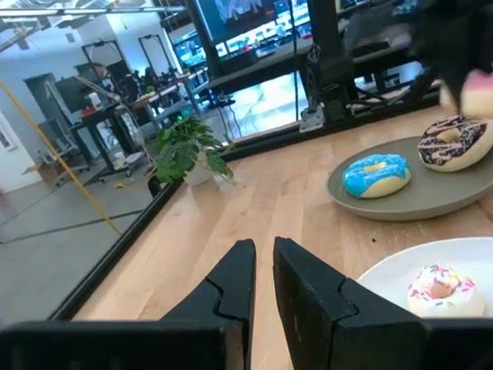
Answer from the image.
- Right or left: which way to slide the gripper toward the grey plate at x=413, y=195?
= right
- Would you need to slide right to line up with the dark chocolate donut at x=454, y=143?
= Yes.
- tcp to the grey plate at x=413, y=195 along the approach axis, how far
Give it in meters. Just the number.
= 0.262
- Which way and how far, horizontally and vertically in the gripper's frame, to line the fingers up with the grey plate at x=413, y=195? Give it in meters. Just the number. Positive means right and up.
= 0.202, -0.084
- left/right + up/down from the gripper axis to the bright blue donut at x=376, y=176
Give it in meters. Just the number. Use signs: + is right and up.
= 0.166, -0.068
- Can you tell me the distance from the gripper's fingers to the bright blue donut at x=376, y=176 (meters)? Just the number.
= 0.337
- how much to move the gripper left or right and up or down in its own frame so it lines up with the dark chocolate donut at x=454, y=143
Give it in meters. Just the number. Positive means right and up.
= 0.257, -0.028
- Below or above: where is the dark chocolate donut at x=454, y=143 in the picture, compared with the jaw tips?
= Above.
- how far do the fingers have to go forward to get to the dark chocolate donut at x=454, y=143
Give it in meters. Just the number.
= 0.293
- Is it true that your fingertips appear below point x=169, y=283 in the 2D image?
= No.
